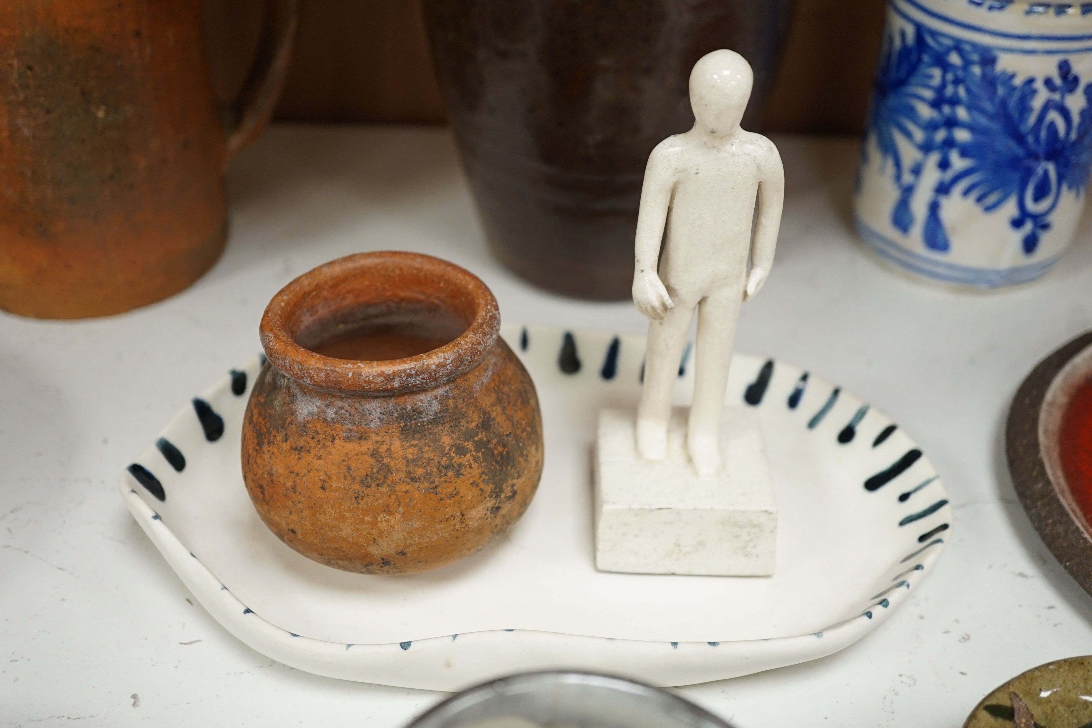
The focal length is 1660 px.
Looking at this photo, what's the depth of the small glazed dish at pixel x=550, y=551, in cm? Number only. 59.8
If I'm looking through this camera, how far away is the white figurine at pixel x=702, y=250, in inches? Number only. 21.8
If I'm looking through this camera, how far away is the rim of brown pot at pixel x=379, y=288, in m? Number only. 0.588
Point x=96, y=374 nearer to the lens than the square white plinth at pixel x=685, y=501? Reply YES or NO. NO.
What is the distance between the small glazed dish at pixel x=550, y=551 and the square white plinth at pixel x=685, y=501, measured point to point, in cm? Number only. 5.4
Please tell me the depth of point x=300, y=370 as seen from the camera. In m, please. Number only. 0.529
